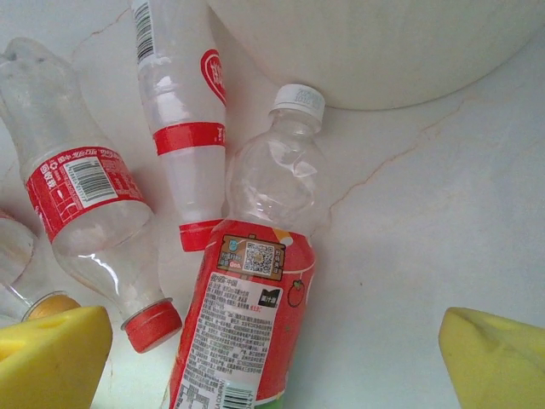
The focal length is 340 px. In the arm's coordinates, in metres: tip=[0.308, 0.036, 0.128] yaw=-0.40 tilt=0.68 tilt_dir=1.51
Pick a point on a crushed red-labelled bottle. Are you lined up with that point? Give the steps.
Crushed red-labelled bottle: at (95, 215)
Spot straight below the gripper: (323, 291)
Offset right in the image ≈ -0.126 m
Offset up in the image ≈ 0.043 m
Image right, in the arm's axes = (cos(yaw), sin(yaw)) = (cos(-0.40), sin(-0.40)) = (0.921, -0.389)
Image up, in the arm's axes = (-sin(yaw), cos(yaw)) = (0.389, 0.921)
Move = offset right × image right + offset up × image up = -0.126 × (0.921, -0.389) + 0.043 × (0.389, 0.921) = (-0.099, 0.089) m
New position = tip + move = (0.308, 0.036) + (-0.099, 0.089) = (0.209, 0.125) m
Length of the move = √((-0.099)² + 0.089²) = 0.133 m
Lined up (within 0.02 m)? 0.133 ≥ 0.02, so no
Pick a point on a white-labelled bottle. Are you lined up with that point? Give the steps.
White-labelled bottle: at (180, 80)
Spot straight below the gripper: (323, 291)
Offset right in the image ≈ -0.074 m
Offset up in the image ≈ 0.122 m
Image right, in the arm's axes = (cos(yaw), sin(yaw)) = (cos(-0.40), sin(-0.40)) = (0.921, -0.389)
Image up, in the arm's axes = (-sin(yaw), cos(yaw)) = (0.389, 0.921)
Move = offset right × image right + offset up × image up = -0.074 × (0.921, -0.389) + 0.122 × (0.389, 0.921) = (-0.021, 0.141) m
New position = tip + move = (0.308, 0.036) + (-0.021, 0.141) = (0.287, 0.177) m
Length of the move = √((-0.021)² + 0.141²) = 0.143 m
Lined up (within 0.02 m)? 0.143 ≥ 0.02, so no
